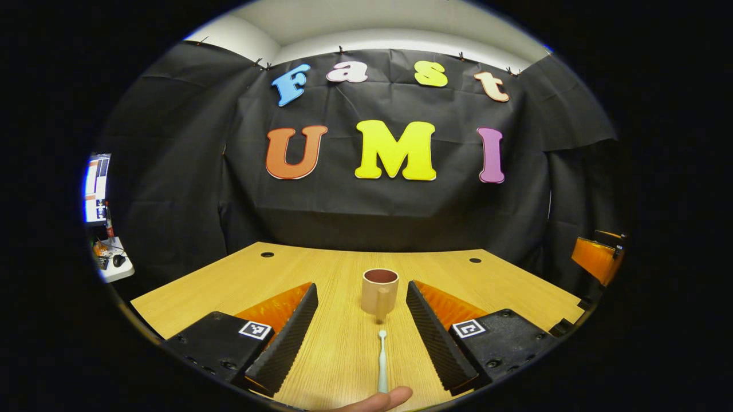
[INFO] camera range to the spot at pixel [442, 127]: 0.68 m
[INFO] closest to lens, the spot at pixel [439, 144] or the spot at pixel [239, 300]: The spot at pixel [239, 300]
[INFO] farther object (the spot at pixel [265, 282] | the spot at pixel [286, 234]): The spot at pixel [286, 234]
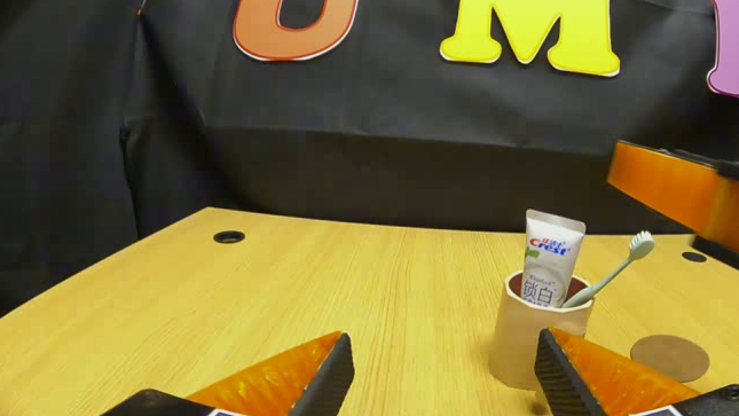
[INFO] camera range to the spot at pixel [346, 323]: 0.35 m
[INFO] closest to lens, the spot at pixel [471, 115] or the spot at pixel [595, 374]: The spot at pixel [595, 374]
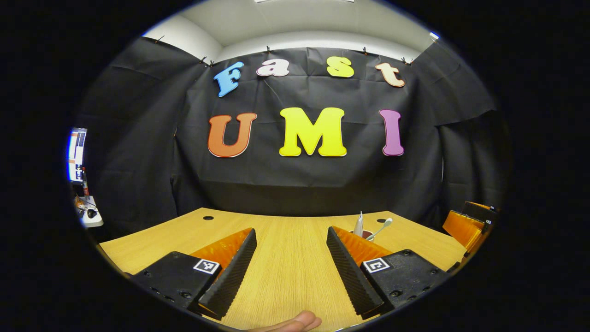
[INFO] camera range to the spot at pixel [209, 191]: 0.69 m
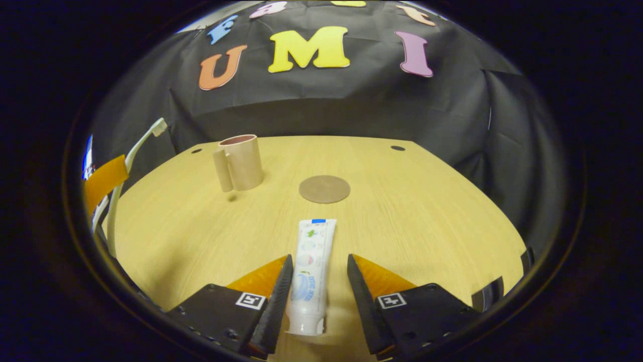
[INFO] camera range to the spot at pixel [409, 225]: 0.20 m
